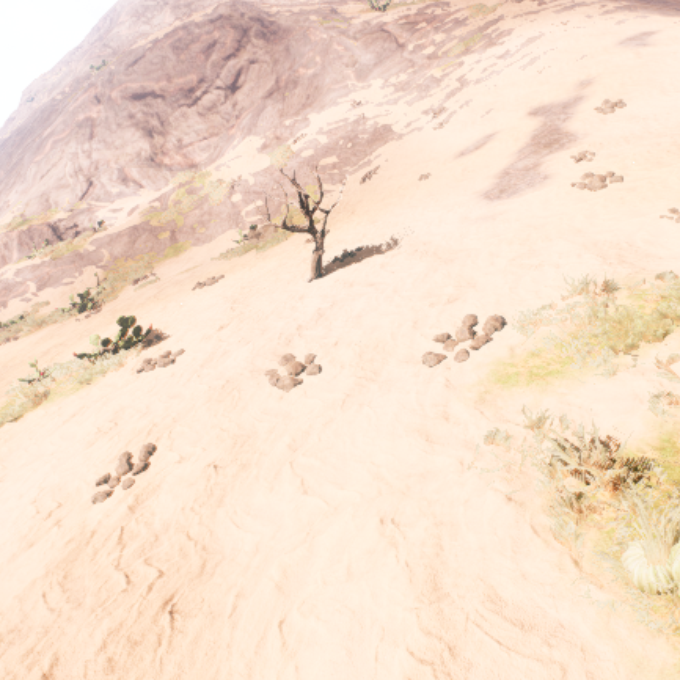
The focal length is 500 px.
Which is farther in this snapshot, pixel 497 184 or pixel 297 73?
pixel 297 73

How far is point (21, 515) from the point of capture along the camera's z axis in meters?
5.05

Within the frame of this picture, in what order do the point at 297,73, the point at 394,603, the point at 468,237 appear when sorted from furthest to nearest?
the point at 297,73, the point at 468,237, the point at 394,603

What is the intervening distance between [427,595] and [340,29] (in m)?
26.1

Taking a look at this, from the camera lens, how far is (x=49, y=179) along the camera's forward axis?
25.5m

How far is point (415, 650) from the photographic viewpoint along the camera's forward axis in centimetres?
233

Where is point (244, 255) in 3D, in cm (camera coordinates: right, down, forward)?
(-263, -242, 1418)

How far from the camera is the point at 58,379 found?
352 inches

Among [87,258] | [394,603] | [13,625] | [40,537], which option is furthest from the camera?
[87,258]

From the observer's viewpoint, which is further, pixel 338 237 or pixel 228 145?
pixel 228 145

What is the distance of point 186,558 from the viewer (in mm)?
3561

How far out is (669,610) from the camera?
1.99m

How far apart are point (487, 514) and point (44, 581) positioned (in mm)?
3241

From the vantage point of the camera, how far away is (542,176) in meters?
8.92

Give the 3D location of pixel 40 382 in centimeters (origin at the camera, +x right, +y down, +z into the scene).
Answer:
(-518, 69, 932)

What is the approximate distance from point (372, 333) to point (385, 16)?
75.1ft

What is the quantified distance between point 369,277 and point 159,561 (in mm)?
5153

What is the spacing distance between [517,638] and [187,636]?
1796 millimetres

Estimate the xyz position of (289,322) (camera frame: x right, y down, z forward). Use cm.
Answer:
(-69, -27, 729)

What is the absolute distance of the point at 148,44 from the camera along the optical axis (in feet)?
88.0

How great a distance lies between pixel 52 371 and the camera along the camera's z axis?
9.23 m

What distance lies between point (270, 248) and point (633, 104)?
9.21m

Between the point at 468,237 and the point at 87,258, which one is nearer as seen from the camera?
the point at 468,237
